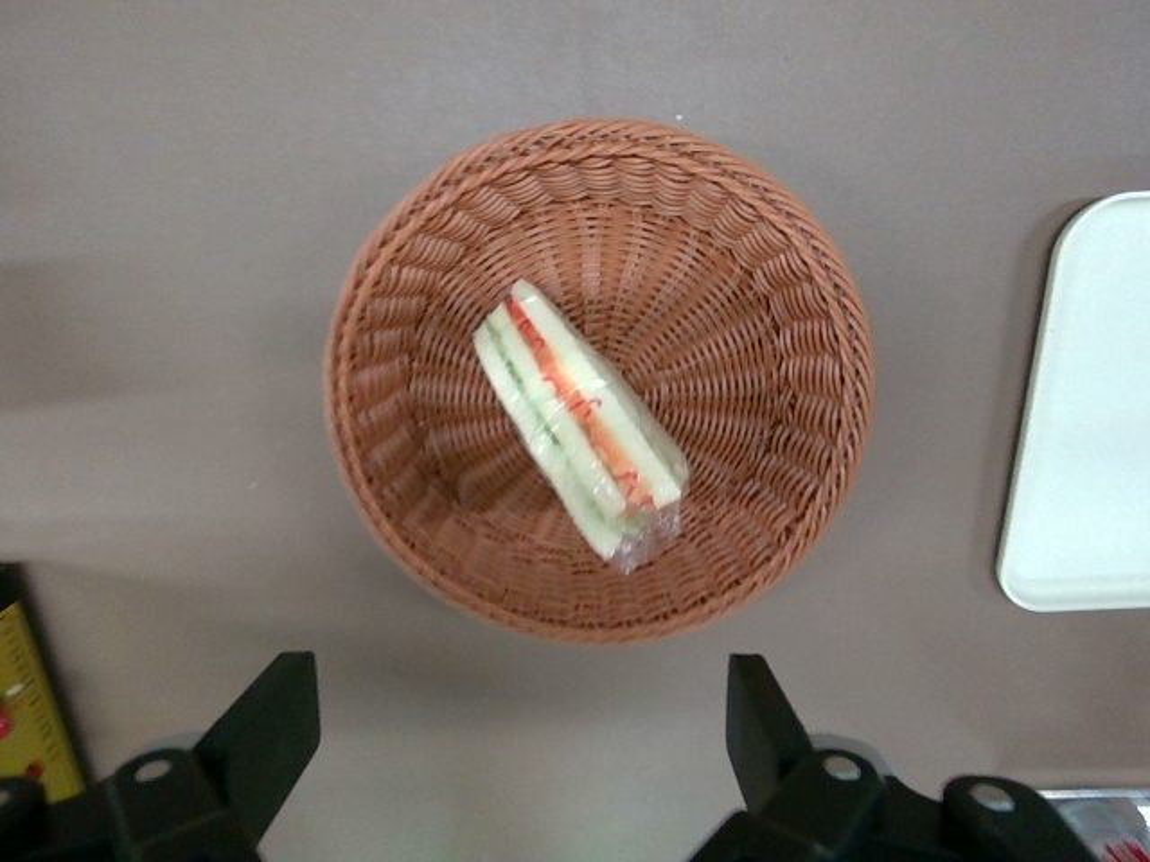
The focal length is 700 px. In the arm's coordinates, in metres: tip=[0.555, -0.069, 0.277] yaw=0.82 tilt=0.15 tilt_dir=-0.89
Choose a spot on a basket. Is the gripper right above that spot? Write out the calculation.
Basket: at (414, 485)
Where the gripper would land: (559, 430)
Error right in the picture ≈ -0.092 m
Error up in the picture ≈ -0.054 m
Picture right, in the arm's axes = (cos(yaw), sin(yaw)) = (cos(0.82), sin(0.82)) = (0.682, 0.731)
Picture up, in the arm's axes = (-sin(yaw), cos(yaw)) = (-0.731, 0.682)
Move = error right * picture right + error up * picture up = -0.092 * (0.682, 0.731) + (-0.054) * (-0.731, 0.682) = (-0.023, -0.104) m
Goal = tip + move = (0.555, -0.069) + (-0.023, -0.104) = (0.532, -0.173) m
Length of the move = sqrt((-0.023)^2 + (-0.104)^2) = 0.107 m
Lined up (within 0.02 m)? 0.107 >= 0.02, so no
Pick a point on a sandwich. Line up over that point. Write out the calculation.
Sandwich: at (579, 430)
Where the gripper would land: (559, 430)
Error right in the picture ≈ 0.010 m
Error up in the picture ≈ 0.001 m
Picture right, in the arm's axes = (cos(yaw), sin(yaw)) = (cos(0.82), sin(0.82)) = (0.682, 0.731)
Picture up, in the arm's axes = (-sin(yaw), cos(yaw)) = (-0.731, 0.682)
Move = error right * picture right + error up * picture up = 0.010 * (0.682, 0.731) + 0.001 * (-0.731, 0.682) = (0.006, 0.008) m
Goal = tip + move = (0.555, -0.069) + (0.006, 0.008) = (0.561, -0.061) m
Length of the move = sqrt(0.006^2 + 0.008^2) = 0.010 m
Lined up before moving (within 0.02 m)? 0.010 < 0.02, so yes
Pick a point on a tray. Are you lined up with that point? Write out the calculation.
Tray: at (1086, 413)
Where the gripper would land: (559, 430)
Error right in the picture ≈ 0.321 m
Error up in the picture ≈ -0.022 m (measured parallel to the ground, though from here the point appears above the landing spot)
Picture right, in the arm's axes = (cos(yaw), sin(yaw)) = (cos(0.82), sin(0.82)) = (0.682, 0.731)
Picture up, in the arm's axes = (-sin(yaw), cos(yaw)) = (-0.731, 0.682)
Move = error right * picture right + error up * picture up = 0.321 * (0.682, 0.731) + (-0.022) * (-0.731, 0.682) = (0.235, 0.220) m
Goal = tip + move = (0.555, -0.069) + (0.235, 0.220) = (0.790, 0.151) m
Length of the move = sqrt(0.235^2 + 0.220^2) = 0.322 m
Lined up (within 0.02 m)? 0.322 >= 0.02, so no
